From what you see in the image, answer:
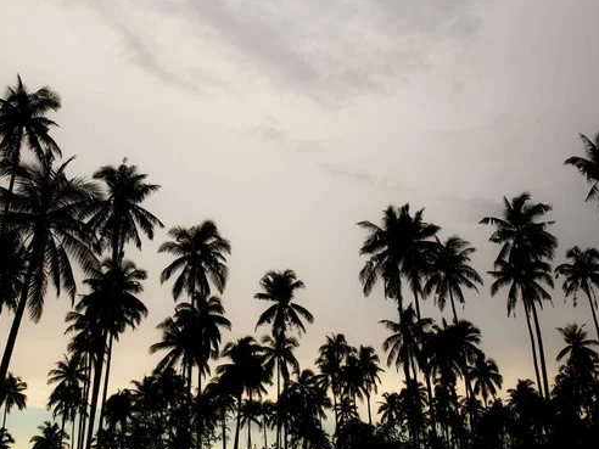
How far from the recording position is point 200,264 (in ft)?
137

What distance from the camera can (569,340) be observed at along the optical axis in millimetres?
59578

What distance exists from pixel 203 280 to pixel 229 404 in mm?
24587

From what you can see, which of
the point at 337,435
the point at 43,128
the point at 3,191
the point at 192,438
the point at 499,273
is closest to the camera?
the point at 3,191

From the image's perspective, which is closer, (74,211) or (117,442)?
(74,211)

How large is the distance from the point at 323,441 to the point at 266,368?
18.3 m

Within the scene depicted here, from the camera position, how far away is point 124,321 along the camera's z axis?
4084 centimetres

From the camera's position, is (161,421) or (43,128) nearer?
(43,128)

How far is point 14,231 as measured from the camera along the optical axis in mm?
24543

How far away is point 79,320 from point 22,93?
23017 mm

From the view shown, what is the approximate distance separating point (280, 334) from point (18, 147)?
30211mm

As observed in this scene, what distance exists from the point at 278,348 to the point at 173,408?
61.9 feet

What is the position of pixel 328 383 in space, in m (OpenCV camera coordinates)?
(4.09, 22.70, 66.17)

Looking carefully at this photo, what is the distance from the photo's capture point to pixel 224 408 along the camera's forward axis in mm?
59100

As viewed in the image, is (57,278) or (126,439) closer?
(57,278)

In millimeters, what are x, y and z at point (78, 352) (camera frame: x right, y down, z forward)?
(-22056, 12773, 46702)

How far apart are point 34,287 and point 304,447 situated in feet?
120

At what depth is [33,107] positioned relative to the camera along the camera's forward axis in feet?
97.4

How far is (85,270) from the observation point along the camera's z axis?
87.1ft

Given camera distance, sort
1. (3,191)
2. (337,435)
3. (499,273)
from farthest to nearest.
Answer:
(337,435) > (499,273) > (3,191)

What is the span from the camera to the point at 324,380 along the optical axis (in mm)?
65354

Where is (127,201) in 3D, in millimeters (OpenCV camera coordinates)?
(-12219, -1638, 33058)

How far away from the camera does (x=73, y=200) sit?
2567 centimetres
